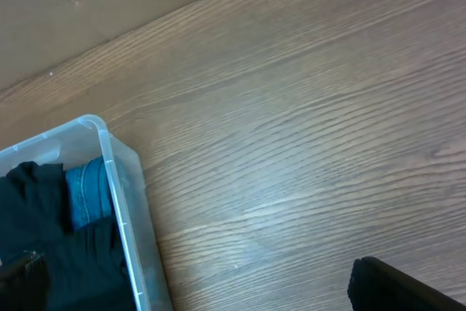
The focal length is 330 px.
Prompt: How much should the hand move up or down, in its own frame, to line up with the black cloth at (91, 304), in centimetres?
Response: It's 27.1 centimetres down.

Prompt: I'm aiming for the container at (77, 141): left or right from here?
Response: The container at (77, 141)? left.

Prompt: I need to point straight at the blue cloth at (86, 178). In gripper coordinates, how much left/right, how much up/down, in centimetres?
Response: It's 16.5 centimetres left and 15.7 centimetres down.

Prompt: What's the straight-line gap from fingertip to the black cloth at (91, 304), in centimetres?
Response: The black cloth at (91, 304) is 37.5 centimetres away.

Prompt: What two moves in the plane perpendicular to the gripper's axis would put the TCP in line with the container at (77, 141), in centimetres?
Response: You'd move 17.6 centimetres left and 10.6 centimetres down.

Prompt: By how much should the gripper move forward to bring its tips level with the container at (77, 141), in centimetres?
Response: 35.7 centimetres ahead.

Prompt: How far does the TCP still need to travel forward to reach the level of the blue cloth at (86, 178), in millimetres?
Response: 340 millimetres along the approach axis.

